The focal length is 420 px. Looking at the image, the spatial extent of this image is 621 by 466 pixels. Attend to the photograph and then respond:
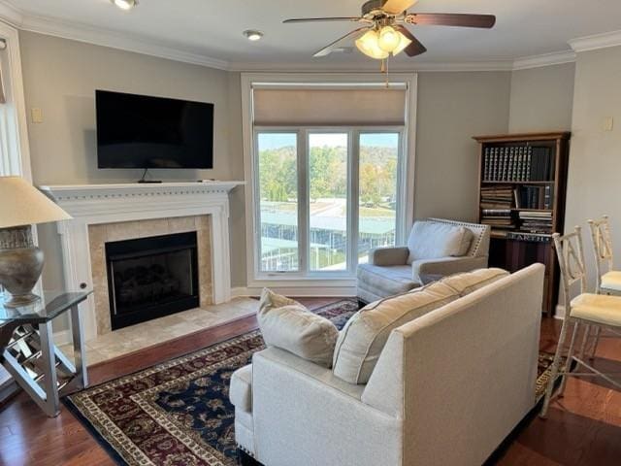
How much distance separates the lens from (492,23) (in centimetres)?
225

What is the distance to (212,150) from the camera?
4.30 meters

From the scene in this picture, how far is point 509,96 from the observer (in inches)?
177

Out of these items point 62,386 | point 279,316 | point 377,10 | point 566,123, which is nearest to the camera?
point 279,316

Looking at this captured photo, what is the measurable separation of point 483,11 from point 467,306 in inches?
93.9

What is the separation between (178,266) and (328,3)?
284 cm

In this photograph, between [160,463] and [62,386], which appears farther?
[62,386]

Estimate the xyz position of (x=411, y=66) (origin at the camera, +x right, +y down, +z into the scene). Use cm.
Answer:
(108, -177, 445)

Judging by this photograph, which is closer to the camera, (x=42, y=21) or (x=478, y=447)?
(x=478, y=447)

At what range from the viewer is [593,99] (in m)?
3.69

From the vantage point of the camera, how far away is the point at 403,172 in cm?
468

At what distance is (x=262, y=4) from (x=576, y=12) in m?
2.25

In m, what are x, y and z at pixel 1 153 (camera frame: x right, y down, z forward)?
(-2.28, -0.58, 3.09)

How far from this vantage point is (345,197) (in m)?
4.75

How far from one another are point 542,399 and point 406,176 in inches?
105

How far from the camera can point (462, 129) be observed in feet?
15.1

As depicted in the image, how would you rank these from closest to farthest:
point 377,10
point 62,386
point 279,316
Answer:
point 279,316 < point 377,10 < point 62,386

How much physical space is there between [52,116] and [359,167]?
2.93 meters

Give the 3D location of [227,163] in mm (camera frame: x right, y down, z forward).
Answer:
(-899, -752, 4543)

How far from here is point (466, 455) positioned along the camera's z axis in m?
1.79

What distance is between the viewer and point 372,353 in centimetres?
151

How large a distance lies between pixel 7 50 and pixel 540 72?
4699 mm

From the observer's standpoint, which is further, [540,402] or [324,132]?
[324,132]
